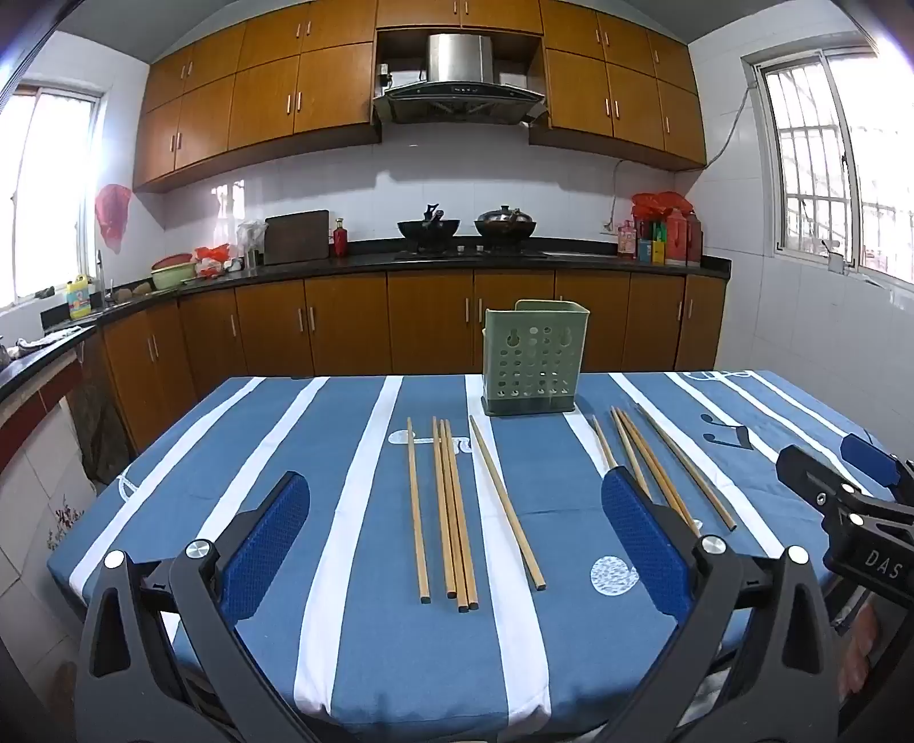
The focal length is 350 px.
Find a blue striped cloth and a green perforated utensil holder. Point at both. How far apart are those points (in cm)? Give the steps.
Blue striped cloth: at (341, 633), depth ≈ 17.6 cm
Green perforated utensil holder: at (534, 342), depth ≈ 43.4 cm
Offset in the image plane ≈ 27.3 cm
Depth offset = 43.4 - 17.6 = 25.8 cm
Total distance = √(offset in the image plane² + depth offset²) = √(27.3² + 25.8²) = 37.6 cm
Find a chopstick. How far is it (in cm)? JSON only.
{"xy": [484, 450], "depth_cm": 39.1}
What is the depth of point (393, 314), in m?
1.533
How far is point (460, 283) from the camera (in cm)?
151.3
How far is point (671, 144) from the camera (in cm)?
148.9
